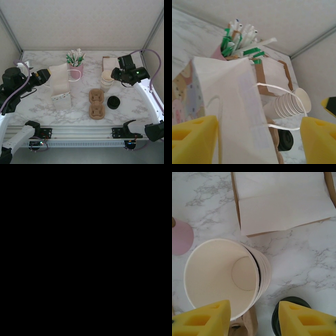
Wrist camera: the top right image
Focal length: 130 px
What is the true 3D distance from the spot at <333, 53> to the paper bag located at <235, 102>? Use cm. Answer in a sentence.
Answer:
Measured point to point, the spot at <333, 53> and the paper bag located at <235, 102> are 81.0 cm apart.
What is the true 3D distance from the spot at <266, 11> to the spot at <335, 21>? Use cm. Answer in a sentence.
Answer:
Measured point to point, the spot at <266, 11> and the spot at <335, 21> are 44.8 cm apart.
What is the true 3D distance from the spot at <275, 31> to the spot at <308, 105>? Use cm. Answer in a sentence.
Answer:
Measured point to point, the spot at <275, 31> and the spot at <308, 105> are 48.9 cm apart.
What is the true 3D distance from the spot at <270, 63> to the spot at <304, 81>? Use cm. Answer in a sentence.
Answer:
Measured point to point, the spot at <270, 63> and the spot at <304, 81> are 36.5 cm apart.
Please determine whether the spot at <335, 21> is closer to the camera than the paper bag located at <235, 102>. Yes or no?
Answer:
no
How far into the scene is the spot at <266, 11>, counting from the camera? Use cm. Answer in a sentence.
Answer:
Seen from the camera, the spot at <266, 11> lies at a depth of 63.7 cm.
